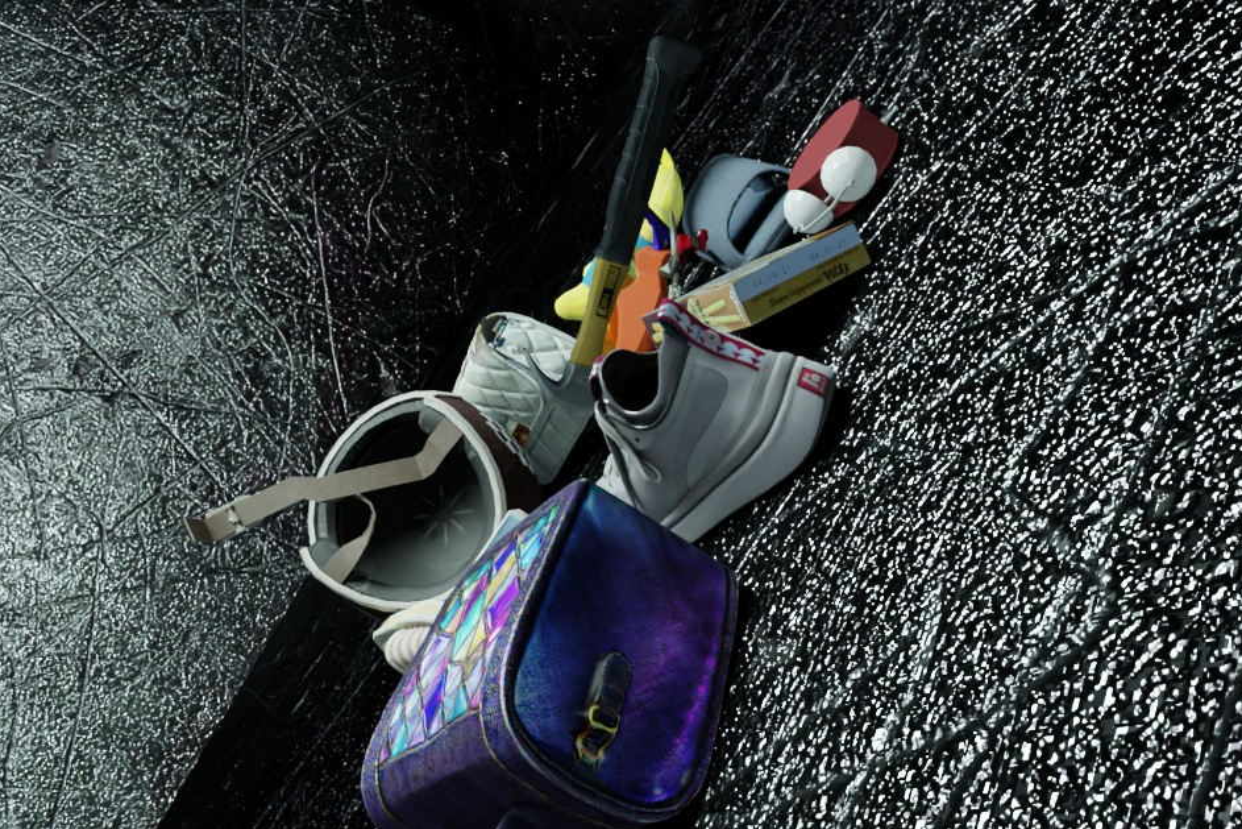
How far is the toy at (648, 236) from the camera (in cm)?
142.5
